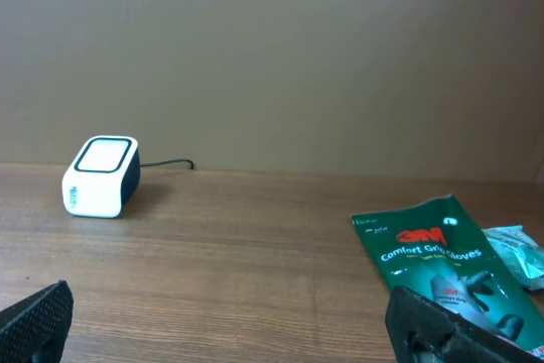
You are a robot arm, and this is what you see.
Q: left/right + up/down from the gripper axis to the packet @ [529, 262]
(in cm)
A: right by 32.7 / down by 15.8
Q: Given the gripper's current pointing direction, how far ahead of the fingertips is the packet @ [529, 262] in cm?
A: 21.6
